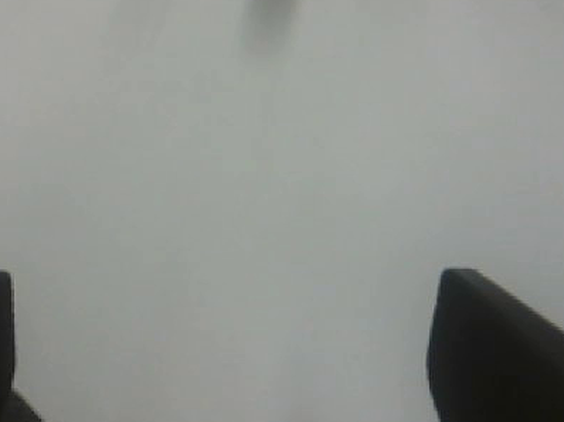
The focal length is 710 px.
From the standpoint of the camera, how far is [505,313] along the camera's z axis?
0.345 ft

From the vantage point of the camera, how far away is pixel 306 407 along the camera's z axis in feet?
1.131

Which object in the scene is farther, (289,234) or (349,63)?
(349,63)

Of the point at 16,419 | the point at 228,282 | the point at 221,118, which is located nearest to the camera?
the point at 16,419

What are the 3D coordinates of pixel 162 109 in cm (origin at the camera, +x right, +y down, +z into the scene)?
(-7.1, -6.0, 41.4)

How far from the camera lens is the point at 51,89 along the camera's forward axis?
0.413 metres

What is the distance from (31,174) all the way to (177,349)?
5.06 inches

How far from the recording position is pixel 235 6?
45.8cm

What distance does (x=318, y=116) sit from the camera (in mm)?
422

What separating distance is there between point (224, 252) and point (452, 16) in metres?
0.229

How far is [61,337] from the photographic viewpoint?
1.138ft

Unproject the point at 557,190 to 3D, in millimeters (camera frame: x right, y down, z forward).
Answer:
(153, -13, 415)

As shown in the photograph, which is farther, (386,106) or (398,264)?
(386,106)

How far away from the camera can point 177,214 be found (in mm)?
383

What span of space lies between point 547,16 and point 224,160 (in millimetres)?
244

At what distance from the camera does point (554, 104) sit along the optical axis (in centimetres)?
44.4

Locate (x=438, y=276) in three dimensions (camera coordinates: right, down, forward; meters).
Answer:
(0.080, 0.033, 0.382)

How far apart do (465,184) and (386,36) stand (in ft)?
0.375

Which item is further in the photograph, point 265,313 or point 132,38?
point 132,38

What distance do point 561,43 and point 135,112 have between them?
277 millimetres

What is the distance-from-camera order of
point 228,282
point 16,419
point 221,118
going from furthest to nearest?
point 221,118 > point 228,282 > point 16,419

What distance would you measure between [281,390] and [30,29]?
26.9 cm

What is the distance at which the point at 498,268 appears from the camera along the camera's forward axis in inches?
15.28
